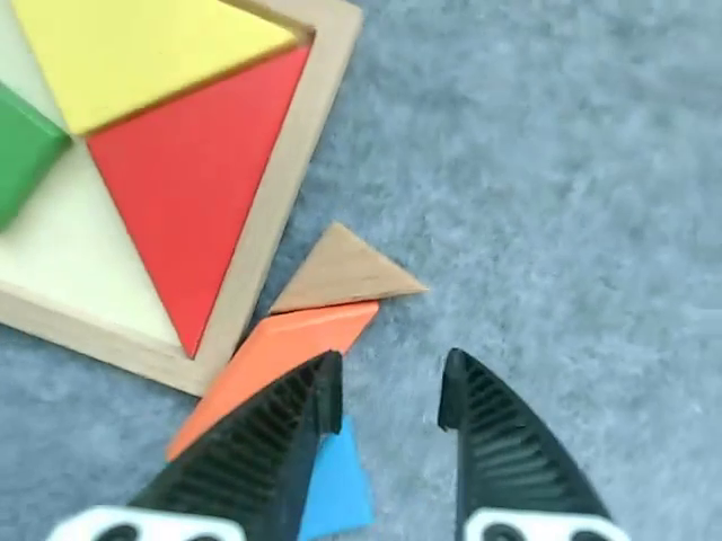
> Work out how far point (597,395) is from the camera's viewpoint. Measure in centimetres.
about 16.4 centimetres
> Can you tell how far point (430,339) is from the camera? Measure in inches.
about 6.3 inches
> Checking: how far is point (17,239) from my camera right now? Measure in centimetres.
about 15.4 centimetres
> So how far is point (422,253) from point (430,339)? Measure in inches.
about 1.1 inches
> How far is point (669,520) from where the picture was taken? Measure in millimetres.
about 169 millimetres
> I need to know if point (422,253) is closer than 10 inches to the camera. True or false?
true
